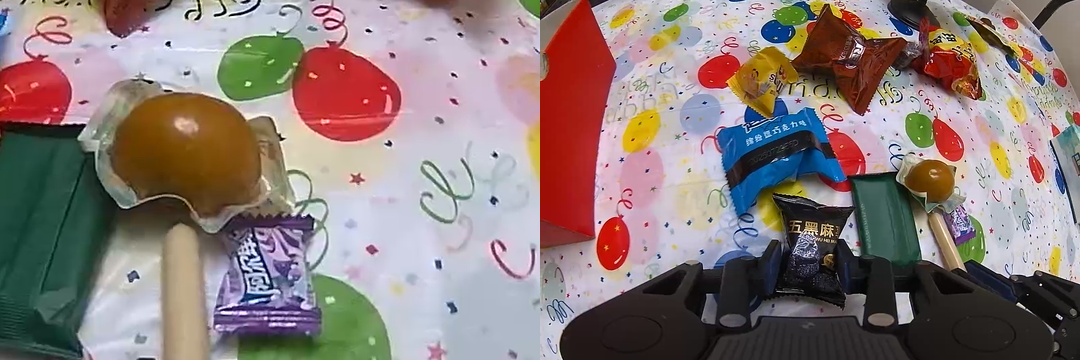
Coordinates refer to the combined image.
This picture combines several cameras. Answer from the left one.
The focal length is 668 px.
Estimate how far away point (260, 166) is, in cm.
20.1
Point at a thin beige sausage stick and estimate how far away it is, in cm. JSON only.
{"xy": [180, 309], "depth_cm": 17.1}
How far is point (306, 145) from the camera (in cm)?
22.6
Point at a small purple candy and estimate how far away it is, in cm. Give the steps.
Pixel: (264, 282)
Opposite edges: (223, 276), (312, 275)
Size in the image = √((312 − 223)² + (276 − 275)²) = 89 px
Real size ≈ 2.5 cm
Depth = focal length × real size / size in the image = 668 × 2.5 / 89 = 18.8 cm
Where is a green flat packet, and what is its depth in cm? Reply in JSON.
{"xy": [32, 246], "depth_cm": 19.4}
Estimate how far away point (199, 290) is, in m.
0.179
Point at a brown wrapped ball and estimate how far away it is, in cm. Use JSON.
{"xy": [185, 156], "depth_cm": 19.3}
